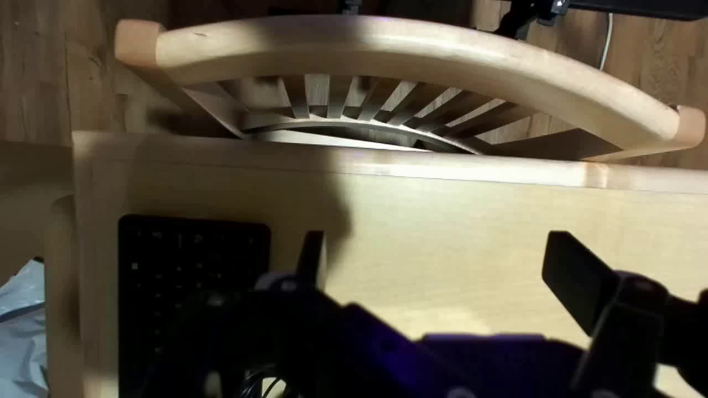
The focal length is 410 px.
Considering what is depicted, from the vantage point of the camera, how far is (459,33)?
28.7cm

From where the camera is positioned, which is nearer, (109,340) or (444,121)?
(109,340)

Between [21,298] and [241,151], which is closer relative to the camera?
[241,151]

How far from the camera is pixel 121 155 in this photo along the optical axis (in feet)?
1.260

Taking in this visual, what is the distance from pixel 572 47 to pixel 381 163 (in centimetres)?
113.9

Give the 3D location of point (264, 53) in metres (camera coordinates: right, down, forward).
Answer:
(-0.065, -0.104, 0.287)

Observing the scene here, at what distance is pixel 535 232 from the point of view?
0.435 meters

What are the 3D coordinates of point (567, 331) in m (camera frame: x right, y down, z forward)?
(0.237, 0.149, 0.459)

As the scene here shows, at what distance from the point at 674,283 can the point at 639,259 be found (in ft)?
0.185

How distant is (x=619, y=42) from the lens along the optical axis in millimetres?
1255

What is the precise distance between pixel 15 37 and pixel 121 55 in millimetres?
1133

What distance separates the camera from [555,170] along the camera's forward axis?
428 millimetres

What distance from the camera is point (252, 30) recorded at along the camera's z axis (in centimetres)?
28.1

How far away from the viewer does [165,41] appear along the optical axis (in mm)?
279

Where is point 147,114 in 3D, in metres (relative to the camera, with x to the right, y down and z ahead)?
(-0.589, -0.241, 1.140)

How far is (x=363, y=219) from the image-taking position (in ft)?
1.365

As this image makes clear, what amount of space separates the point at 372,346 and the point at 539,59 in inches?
11.04

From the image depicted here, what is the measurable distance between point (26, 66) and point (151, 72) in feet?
3.667

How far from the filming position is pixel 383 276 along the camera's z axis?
1.409ft

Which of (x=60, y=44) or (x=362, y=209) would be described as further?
(x=60, y=44)

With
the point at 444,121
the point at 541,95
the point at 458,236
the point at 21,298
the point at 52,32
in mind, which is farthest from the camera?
the point at 52,32

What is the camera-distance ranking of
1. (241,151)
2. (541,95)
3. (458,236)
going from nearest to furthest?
(541,95), (241,151), (458,236)

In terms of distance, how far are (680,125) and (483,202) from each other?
0.173 metres
